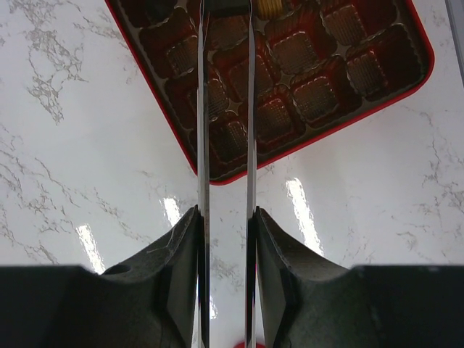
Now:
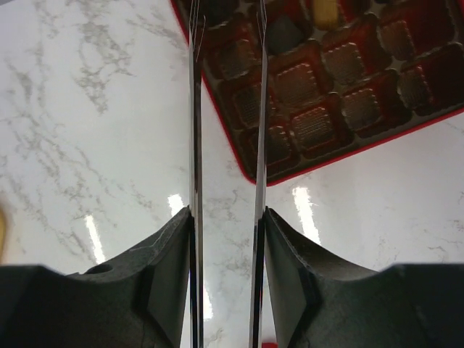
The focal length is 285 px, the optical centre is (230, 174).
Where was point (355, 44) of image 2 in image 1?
[305, 32]
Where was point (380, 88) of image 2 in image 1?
[332, 75]
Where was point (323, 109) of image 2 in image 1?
[280, 101]
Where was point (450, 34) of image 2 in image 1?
[394, 15]
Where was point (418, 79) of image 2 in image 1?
[373, 63]
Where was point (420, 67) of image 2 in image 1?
[372, 51]
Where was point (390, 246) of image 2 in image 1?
[359, 235]
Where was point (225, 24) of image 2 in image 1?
[167, 21]
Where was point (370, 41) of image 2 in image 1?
[317, 28]
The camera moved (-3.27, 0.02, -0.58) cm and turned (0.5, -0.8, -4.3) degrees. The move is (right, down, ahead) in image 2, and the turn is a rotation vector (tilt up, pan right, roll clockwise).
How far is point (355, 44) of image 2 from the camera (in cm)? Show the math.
Match in image 1: (305, 32)
Lens distortion: small
With the camera's turn undone = (305, 32) rotated by (-0.5, 0.8, 4.3) degrees = (319, 41)
Shift in x = 319 - 355 = -36 px
Pixels from centre = 319 - 230 = 89 px
Depth = (focal length * move right - pixels from centre * move ahead) / shift = (285 * (-3.27) - 89 * (-0.58)) / (-36) = (-931.95 - (-51.62)) / (-36) = -880.33 / (-36) = 24.5 cm
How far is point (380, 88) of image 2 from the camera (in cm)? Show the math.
Match in image 1: (332, 75)
Lens distortion: small
With the camera's turn undone = (332, 75) rotated by (-0.5, 0.8, 4.3) degrees = (343, 85)
Shift in x = 343 - 380 = -37 px
Pixels from centre = 343 - 230 = 113 px
Depth = (focal length * move right - pixels from centre * move ahead) / shift = (285 * (-3.27) - 113 * (-0.58)) / (-37) = (-931.95 - (-65.54)) / (-37) = -866.41 / (-37) = 23.4 cm
